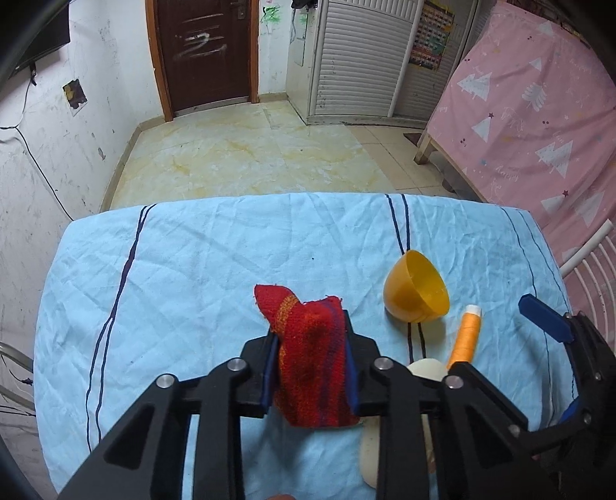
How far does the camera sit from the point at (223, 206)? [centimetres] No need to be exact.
17 centimetres
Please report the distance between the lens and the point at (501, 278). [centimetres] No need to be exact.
16 centimetres
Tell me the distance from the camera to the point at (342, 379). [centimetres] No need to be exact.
10 centimetres
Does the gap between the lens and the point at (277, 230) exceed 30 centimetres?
Nope
